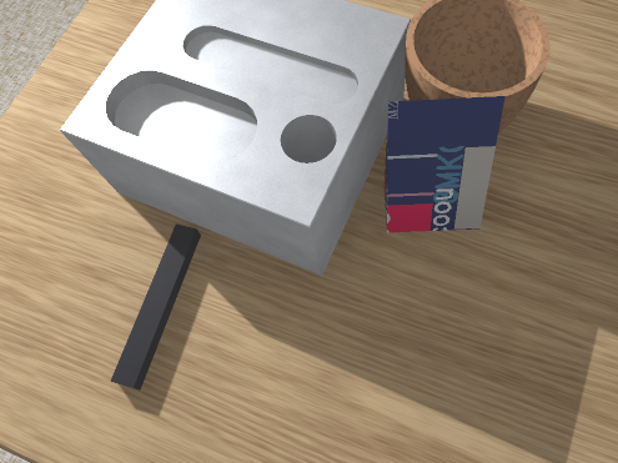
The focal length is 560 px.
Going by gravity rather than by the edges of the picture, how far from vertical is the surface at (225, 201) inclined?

roughly 0 degrees

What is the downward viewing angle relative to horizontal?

roughly 68 degrees

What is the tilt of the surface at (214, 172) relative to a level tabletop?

roughly 0 degrees

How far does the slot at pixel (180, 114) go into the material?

roughly 1.1 centimeters

